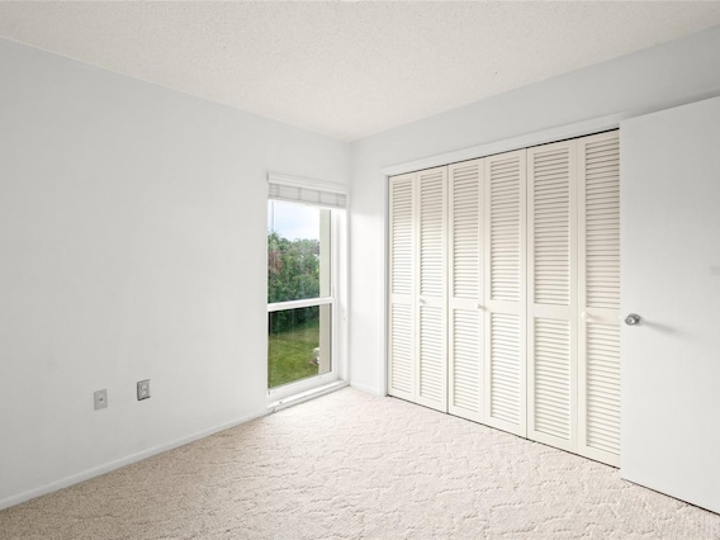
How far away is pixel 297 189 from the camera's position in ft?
11.4

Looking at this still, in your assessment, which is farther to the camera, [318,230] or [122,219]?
[318,230]

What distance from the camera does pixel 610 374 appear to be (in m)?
2.44

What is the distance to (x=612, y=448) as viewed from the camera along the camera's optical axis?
2.43 meters

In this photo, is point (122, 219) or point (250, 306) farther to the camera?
point (250, 306)

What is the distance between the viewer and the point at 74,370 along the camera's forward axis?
7.42 feet

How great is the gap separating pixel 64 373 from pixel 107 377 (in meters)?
0.23

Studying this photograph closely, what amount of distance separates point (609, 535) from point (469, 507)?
24.2 inches

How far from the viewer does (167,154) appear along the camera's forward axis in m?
2.65

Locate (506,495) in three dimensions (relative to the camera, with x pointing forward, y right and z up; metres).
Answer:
(2.17, 0.78, -1.21)

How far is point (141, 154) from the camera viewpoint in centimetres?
252

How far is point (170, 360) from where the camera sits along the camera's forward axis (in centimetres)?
269

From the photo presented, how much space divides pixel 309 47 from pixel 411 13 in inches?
23.4

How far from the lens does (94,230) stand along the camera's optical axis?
233cm

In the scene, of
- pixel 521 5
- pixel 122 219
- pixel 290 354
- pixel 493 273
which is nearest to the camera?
pixel 521 5

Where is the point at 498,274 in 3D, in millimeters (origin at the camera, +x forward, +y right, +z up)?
(2924, 1001, -33)

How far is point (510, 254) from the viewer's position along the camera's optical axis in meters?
2.86

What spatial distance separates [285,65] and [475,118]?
1.45 m

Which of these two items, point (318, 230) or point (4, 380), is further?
point (318, 230)

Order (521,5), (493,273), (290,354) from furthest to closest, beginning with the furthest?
(290,354) → (493,273) → (521,5)

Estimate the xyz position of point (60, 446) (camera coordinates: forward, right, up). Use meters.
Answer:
(2.22, -1.69, -1.00)

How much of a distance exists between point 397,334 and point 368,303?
1.33 feet

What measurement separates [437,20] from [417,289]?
202 centimetres
